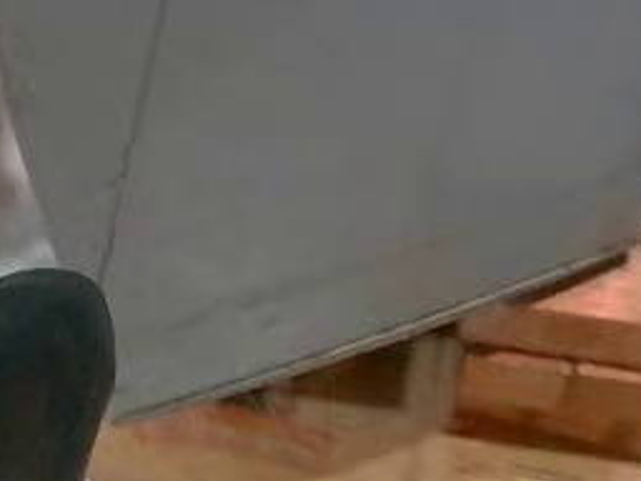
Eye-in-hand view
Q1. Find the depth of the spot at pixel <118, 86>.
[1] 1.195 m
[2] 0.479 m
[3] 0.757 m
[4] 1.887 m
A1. 2

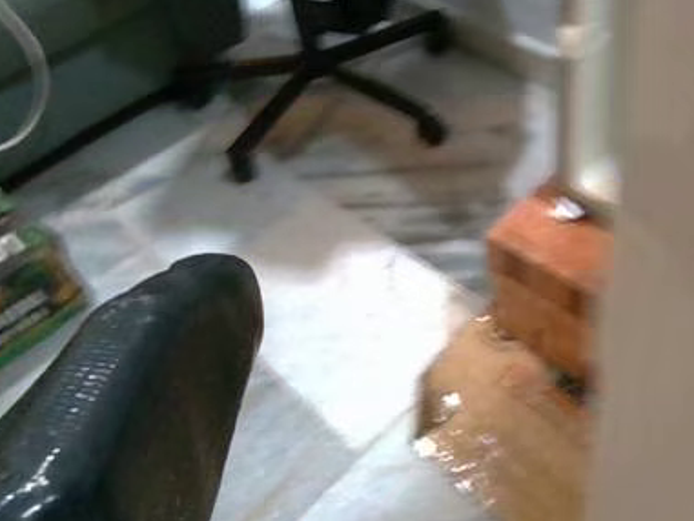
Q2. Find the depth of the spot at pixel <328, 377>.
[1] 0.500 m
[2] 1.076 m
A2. 2

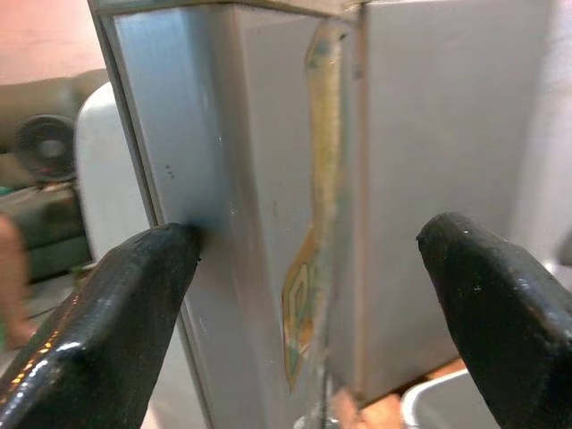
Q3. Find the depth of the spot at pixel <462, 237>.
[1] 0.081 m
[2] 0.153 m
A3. 1

